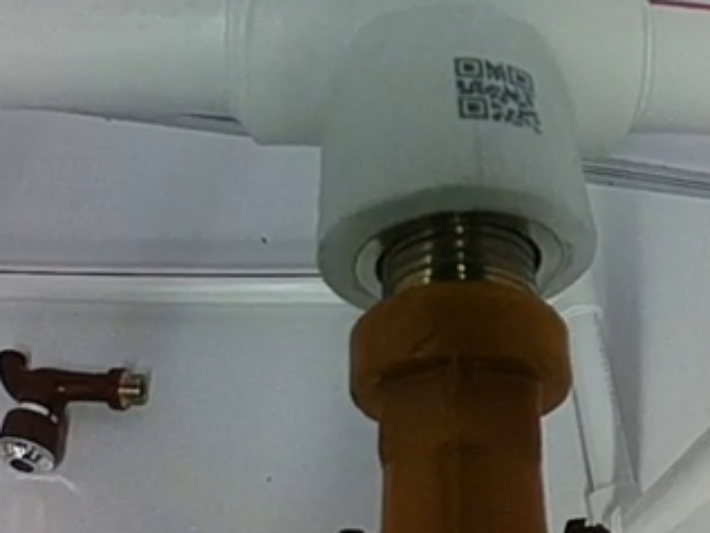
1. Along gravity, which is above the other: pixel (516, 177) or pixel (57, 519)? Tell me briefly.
It's pixel (516, 177).
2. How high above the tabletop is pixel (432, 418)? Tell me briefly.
Its height is 383 mm.
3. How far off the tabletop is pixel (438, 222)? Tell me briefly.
Its height is 385 mm.
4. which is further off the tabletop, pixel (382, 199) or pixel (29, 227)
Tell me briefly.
Pixel (382, 199) is higher.
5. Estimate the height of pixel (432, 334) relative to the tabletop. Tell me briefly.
It's 385 mm up.
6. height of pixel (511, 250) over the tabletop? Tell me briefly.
Its height is 384 mm.
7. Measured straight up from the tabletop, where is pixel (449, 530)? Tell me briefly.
It's 384 mm up.
